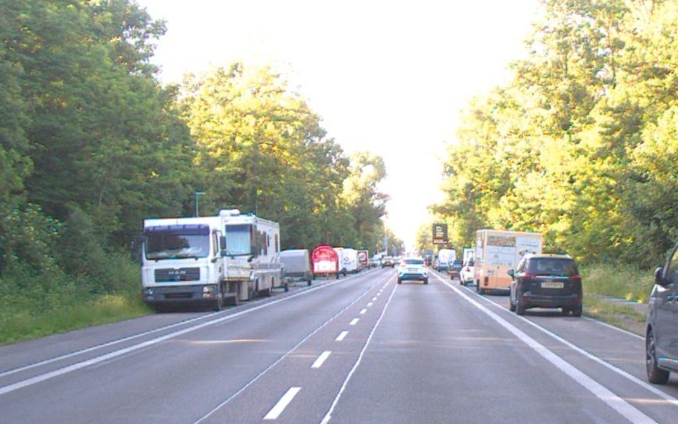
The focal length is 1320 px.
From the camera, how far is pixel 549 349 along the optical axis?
22634 millimetres

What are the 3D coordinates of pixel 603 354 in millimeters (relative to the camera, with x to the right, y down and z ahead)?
(4411, 2263, 21730)

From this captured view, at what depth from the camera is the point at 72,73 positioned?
54827 millimetres

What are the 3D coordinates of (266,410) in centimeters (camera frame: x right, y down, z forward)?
(-72, 189, 1326)

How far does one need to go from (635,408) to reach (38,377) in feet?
28.0

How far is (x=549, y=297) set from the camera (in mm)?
35753

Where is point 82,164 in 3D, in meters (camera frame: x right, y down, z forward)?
(-9.86, -1.73, 52.08)

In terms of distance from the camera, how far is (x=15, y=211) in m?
47.1

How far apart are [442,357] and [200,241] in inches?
892

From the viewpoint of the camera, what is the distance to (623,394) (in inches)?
588

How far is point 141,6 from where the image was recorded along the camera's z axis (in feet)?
255

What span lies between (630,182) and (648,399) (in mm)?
37902

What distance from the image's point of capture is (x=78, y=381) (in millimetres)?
17271

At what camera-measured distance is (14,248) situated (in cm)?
4494

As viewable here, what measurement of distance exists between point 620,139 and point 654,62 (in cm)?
940

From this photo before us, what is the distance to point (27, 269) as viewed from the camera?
150 ft
